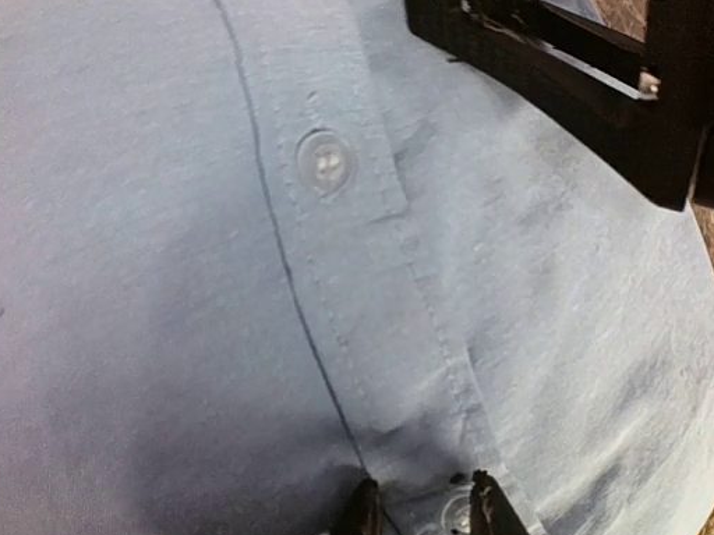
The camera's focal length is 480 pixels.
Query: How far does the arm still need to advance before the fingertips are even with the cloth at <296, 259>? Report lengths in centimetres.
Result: Roughly 1.9 centimetres ahead of the tips.
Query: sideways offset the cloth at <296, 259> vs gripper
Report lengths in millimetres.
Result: Roughly 26 millimetres to the left.
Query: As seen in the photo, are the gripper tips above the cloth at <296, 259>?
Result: No.
